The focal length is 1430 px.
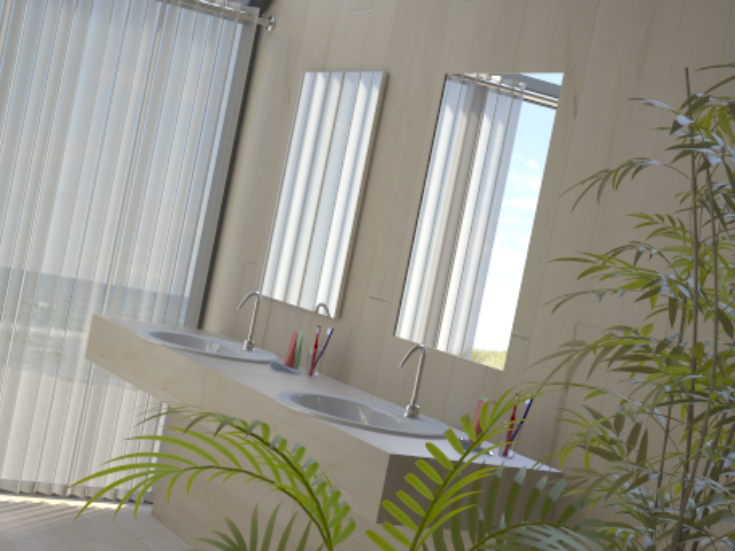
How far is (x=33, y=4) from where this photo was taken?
5.45m

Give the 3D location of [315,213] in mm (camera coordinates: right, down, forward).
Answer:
(-189, -226, 5203)

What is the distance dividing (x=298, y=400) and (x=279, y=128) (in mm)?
1729

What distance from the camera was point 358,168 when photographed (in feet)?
16.3

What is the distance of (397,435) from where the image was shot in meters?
3.82

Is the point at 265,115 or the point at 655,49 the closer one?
the point at 655,49

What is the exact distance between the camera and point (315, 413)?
3873mm

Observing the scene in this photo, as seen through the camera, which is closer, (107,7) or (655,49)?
(655,49)

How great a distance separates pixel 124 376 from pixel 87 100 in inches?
44.5

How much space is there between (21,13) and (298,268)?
1.42m

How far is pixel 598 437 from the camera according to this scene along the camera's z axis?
2677 mm

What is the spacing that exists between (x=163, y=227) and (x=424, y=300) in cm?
165

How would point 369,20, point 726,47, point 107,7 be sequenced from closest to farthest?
1. point 726,47
2. point 369,20
3. point 107,7

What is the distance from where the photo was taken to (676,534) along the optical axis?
7.90ft

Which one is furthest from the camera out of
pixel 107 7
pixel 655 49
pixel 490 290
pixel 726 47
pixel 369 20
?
pixel 107 7

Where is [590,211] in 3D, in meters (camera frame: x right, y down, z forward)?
(0.60, -0.17, 3.81)

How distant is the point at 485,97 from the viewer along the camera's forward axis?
4.37 m

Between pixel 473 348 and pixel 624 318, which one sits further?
pixel 473 348

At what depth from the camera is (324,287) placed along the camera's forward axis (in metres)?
5.04

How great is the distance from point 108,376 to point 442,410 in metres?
1.94

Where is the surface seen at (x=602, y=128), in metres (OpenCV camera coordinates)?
(0.63, -0.40, 3.83)

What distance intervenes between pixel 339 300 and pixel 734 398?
2.60m

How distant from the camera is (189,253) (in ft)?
19.1
